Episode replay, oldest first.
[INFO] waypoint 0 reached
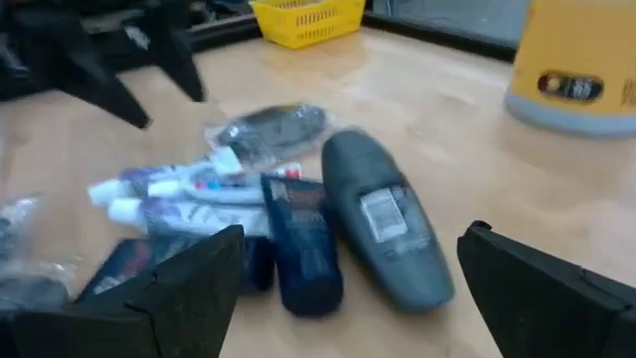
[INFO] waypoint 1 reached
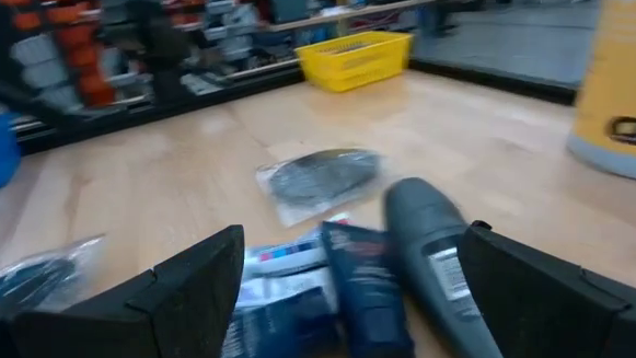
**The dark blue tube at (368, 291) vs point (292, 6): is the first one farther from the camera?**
no

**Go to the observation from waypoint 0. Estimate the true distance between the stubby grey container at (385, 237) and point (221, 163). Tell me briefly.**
Approximately 14.4 cm.

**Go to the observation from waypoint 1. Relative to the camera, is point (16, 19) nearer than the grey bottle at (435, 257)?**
no

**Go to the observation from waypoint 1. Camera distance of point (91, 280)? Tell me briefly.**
Somewhere near 23.4 cm.

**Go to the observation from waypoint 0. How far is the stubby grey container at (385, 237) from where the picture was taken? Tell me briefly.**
Roughly 16.8 cm from the viewpoint.

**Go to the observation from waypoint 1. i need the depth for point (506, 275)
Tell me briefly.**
Looks like 8.4 cm.

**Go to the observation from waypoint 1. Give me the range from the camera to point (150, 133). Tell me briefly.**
Close to 47.5 cm.

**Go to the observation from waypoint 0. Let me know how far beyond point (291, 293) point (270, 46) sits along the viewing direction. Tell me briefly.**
Just about 37.8 cm.

